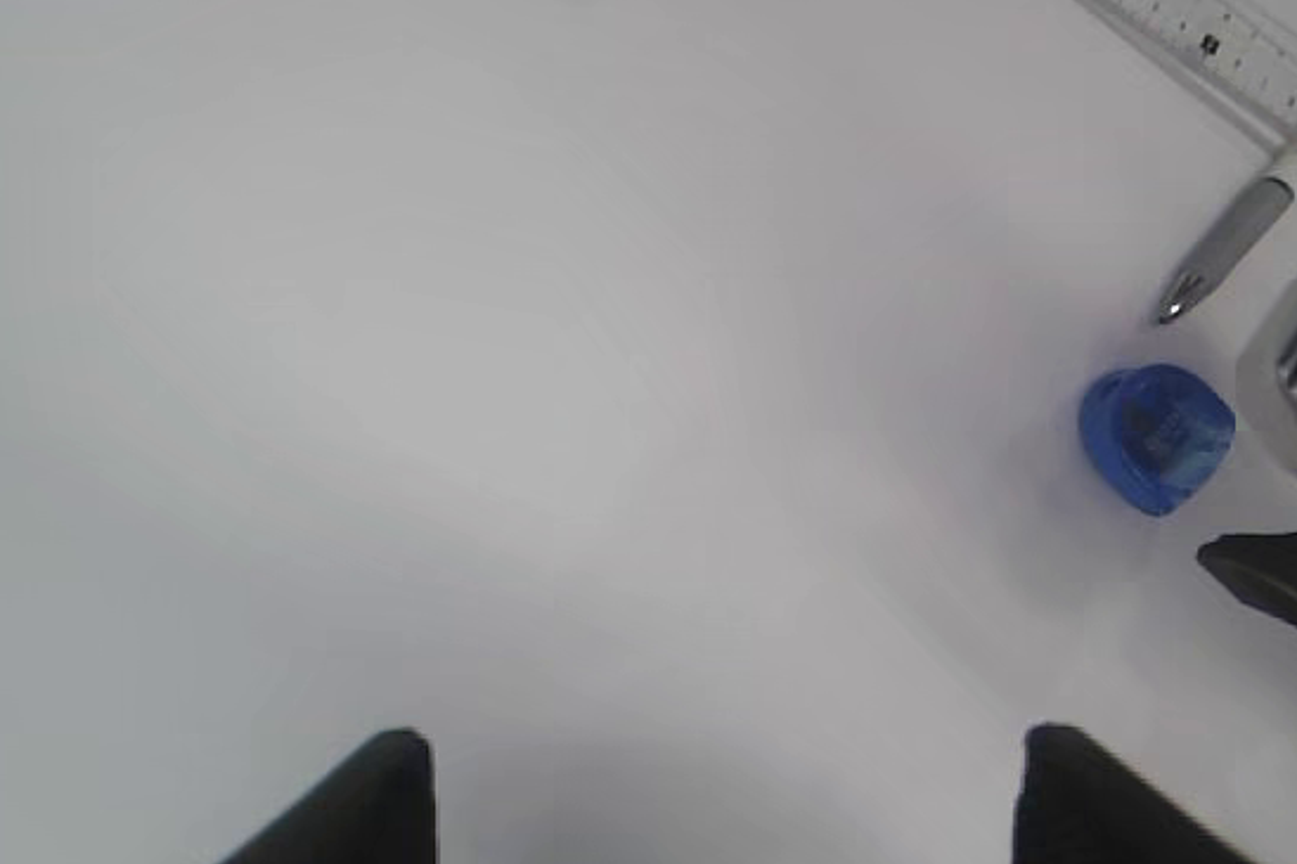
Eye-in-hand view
Operator: distance camera the sharpener
Roughly is fine.
Robot: 320 mm or so.
Operator: With the gripper opened to 70 mm, will the sharpener fit between the fingers? Write 1 for yes and 0 for no.
Robot: 1
